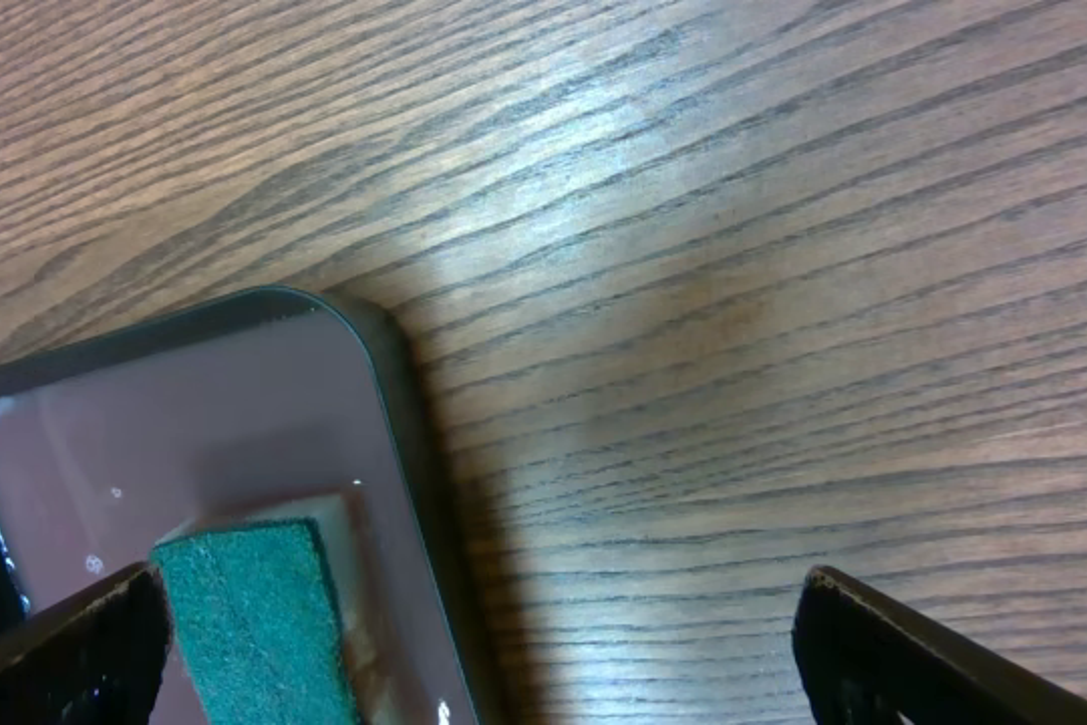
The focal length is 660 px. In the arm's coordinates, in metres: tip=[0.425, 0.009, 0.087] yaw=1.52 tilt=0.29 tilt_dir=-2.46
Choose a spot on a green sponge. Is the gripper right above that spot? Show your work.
Green sponge: at (246, 574)
Going straight down, the gripper lands at: (546, 416)
Offset right in the image ≈ -0.078 m
Offset up in the image ≈ -0.042 m
Image right, in the arm's axes = (cos(yaw), sin(yaw)) = (cos(1.52), sin(1.52)) = (0.051, 0.999)
Image up, in the arm's axes = (-sin(yaw), cos(yaw)) = (-0.999, 0.051)
Move = offset right × image right + offset up × image up = -0.078 × (0.051, 0.999) + (-0.042) × (-0.999, 0.051) = (0.038, -0.080) m
Target = tip + move = (0.425, 0.009) + (0.038, -0.080) = (0.463, -0.071) m
Length of the move = √(0.038² + (-0.080)²) = 0.089 m
Lined up (within 0.02 m)? 0.089 ≥ 0.02, so no
